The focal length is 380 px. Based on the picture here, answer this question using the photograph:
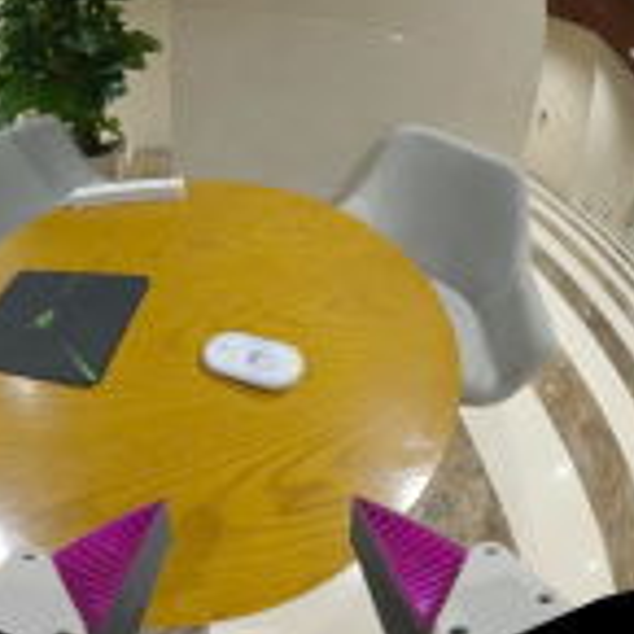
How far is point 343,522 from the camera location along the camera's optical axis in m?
0.295

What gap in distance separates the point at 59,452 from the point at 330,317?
0.356 metres

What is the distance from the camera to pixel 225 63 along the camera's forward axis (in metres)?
0.925

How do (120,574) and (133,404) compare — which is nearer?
(120,574)

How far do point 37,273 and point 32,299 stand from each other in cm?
7.0

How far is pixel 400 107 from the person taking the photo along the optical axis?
1177mm

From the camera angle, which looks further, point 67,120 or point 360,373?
point 67,120

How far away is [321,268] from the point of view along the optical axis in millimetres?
578

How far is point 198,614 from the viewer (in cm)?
21.2

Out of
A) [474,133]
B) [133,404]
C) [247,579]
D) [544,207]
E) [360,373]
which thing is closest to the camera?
[247,579]

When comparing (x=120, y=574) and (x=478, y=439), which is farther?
(x=478, y=439)

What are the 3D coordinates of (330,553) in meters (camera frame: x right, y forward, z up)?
(0.017, 0.271, -0.191)

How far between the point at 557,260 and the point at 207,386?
3.938 meters

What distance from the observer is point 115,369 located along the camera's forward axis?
0.374 meters

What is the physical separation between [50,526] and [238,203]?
636 millimetres

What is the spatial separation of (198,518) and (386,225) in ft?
3.588

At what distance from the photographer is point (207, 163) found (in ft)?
3.719

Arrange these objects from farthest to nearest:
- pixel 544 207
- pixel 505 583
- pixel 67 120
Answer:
pixel 544 207, pixel 67 120, pixel 505 583

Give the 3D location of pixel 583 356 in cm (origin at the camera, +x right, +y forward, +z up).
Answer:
(186.9, 214.5, -19.7)

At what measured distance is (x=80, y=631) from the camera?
1.93 inches

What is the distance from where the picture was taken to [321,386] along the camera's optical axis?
1.332 feet

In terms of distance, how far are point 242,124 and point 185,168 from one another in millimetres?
230

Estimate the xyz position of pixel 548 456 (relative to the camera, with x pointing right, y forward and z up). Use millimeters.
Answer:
(1118, 1459, -601)
